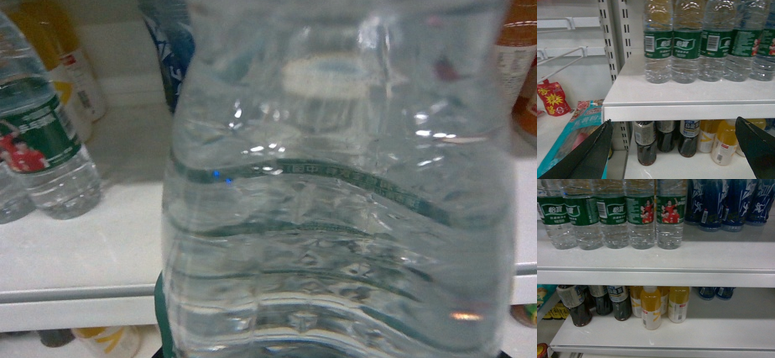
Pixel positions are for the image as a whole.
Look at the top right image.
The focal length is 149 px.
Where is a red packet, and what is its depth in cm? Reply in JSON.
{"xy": [552, 99], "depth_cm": 60.4}
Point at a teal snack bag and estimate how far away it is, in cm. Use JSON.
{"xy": [577, 126], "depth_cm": 52.5}
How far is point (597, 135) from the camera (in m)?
0.081
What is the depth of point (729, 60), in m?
0.345
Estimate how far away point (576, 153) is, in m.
0.069
